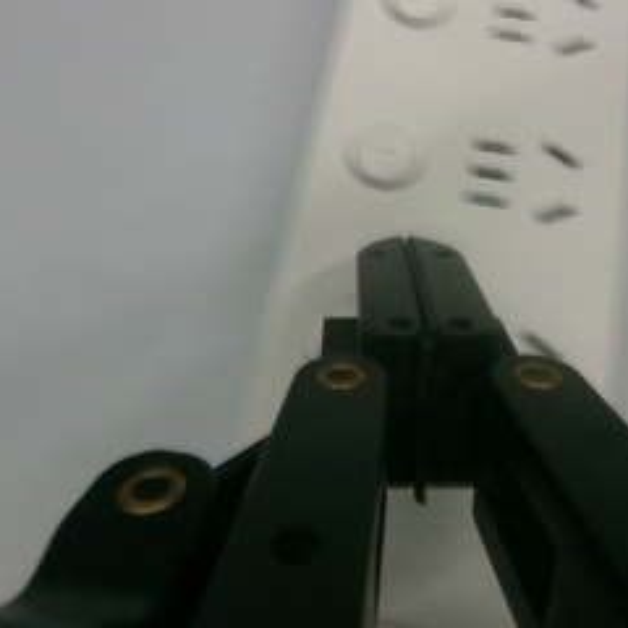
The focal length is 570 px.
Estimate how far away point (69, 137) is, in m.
0.17
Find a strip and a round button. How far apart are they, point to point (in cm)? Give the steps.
Strip: pixel (477, 197), depth ≈ 12.0 cm
Round button: pixel (388, 155), depth ≈ 13.0 cm
Difference across the image ≈ 2.2 cm
Depth difference = 13.0 − 12.0 = 1.0 cm
Straight-line distance = √(difference across the image² + depth difference²) = √(2.2² + 1.0²) = 2.4 cm
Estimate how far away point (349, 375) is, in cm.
7.8
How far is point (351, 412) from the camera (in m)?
0.07
